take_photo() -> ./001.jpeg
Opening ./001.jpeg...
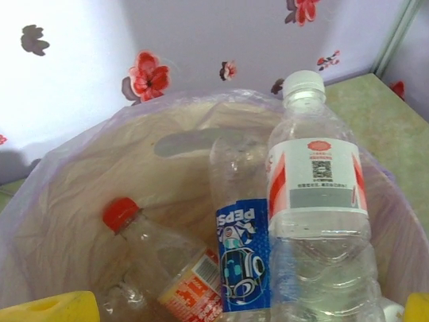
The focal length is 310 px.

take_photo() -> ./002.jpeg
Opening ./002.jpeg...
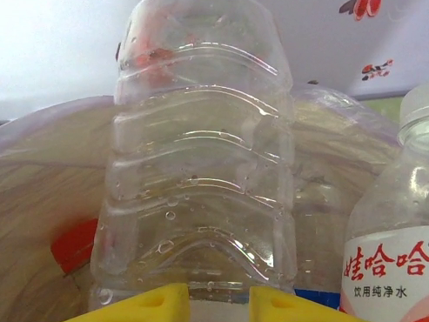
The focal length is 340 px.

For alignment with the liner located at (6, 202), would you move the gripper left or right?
For the liner located at (6, 202), it's left.
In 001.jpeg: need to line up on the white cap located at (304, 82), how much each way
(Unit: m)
Move the gripper 0.038 m to the right and 0.029 m up.
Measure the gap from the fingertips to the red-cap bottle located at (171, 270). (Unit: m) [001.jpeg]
About 0.177 m.
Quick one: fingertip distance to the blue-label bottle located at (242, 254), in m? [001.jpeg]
The gap is 0.128 m.
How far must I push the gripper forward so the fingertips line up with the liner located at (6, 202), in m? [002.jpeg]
0.050 m forward.
